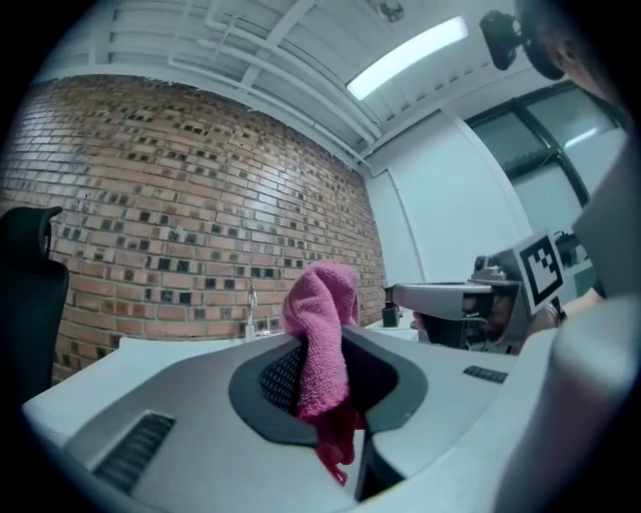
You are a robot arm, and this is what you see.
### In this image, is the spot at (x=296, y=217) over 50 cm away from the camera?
Yes.

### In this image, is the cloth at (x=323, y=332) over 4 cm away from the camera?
Yes.

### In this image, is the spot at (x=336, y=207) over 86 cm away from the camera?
Yes.

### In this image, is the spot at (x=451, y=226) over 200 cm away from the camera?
No.

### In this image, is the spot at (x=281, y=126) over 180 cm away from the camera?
No.

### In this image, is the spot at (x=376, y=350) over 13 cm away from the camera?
No.

